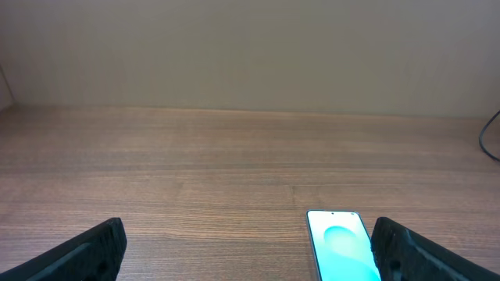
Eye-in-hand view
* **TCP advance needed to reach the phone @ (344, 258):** 11.7 cm
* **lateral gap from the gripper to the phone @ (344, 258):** 10.2 cm right
